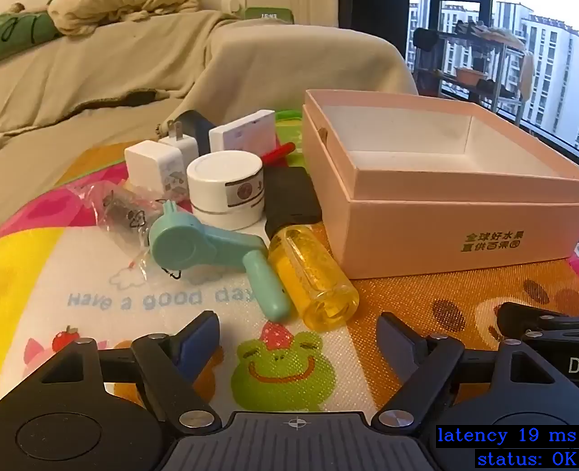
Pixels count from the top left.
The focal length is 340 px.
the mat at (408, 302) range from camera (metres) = 0.178
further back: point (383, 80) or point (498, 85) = point (498, 85)
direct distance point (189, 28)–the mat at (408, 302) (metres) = 0.981
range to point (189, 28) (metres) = 0.829
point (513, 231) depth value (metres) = 0.186
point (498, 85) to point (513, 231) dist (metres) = 2.100
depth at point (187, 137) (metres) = 0.269
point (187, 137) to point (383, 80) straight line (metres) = 0.307
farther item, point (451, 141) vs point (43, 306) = point (451, 141)
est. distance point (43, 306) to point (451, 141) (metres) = 0.410
